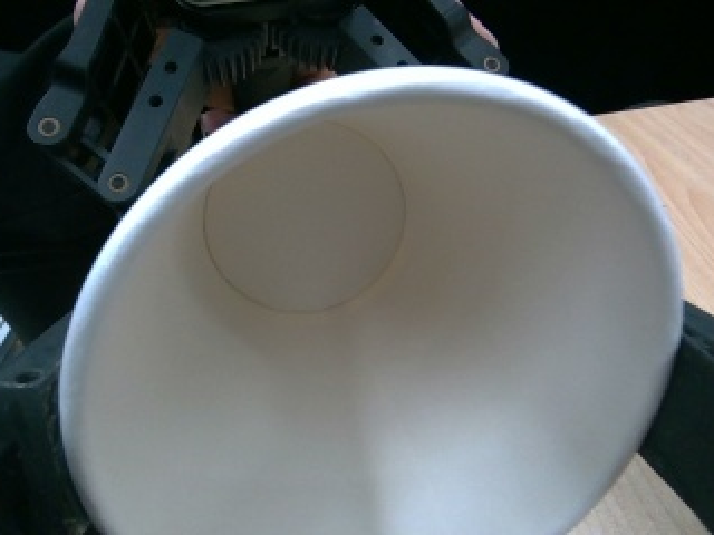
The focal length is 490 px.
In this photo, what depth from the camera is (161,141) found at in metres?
0.125

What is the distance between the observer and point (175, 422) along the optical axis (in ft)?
0.262

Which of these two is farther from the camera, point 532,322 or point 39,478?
point 532,322

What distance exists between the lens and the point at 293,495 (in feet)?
0.289

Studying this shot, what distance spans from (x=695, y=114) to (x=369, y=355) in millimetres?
459

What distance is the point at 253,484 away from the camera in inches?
3.39

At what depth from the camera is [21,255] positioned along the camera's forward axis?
0.327 m

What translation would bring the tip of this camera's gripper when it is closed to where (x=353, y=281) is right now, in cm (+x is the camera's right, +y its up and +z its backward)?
(-0.4, 0.4, -2.3)

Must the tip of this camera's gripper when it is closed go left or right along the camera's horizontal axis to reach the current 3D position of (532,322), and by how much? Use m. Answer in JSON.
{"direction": "right", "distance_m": 0.028}

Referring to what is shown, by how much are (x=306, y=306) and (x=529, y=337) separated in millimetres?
65

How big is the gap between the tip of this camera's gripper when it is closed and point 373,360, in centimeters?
1.4

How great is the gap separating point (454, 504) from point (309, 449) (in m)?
0.029

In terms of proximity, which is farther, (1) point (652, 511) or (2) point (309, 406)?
(1) point (652, 511)

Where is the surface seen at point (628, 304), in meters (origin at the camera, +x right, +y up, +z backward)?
(0.041, -0.006, -0.075)

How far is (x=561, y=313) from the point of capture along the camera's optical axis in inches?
3.23

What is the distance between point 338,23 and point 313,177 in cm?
4.9

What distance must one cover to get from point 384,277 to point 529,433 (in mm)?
58

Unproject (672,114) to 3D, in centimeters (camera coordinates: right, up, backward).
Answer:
(27.9, 13.5, -44.1)

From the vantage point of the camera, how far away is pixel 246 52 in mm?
140

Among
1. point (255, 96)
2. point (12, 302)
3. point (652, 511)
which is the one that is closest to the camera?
point (255, 96)

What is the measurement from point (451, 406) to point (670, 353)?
4.0 cm

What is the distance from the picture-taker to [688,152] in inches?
15.34

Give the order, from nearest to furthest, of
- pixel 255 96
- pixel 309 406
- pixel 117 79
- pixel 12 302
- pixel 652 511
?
pixel 309 406, pixel 117 79, pixel 255 96, pixel 652 511, pixel 12 302

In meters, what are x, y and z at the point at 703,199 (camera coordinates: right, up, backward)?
(0.238, 0.047, -0.344)

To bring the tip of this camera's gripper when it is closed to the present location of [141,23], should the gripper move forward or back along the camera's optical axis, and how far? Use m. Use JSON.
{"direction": "forward", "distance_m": 0.021}

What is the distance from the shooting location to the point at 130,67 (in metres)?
0.135

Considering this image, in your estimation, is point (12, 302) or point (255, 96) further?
point (12, 302)
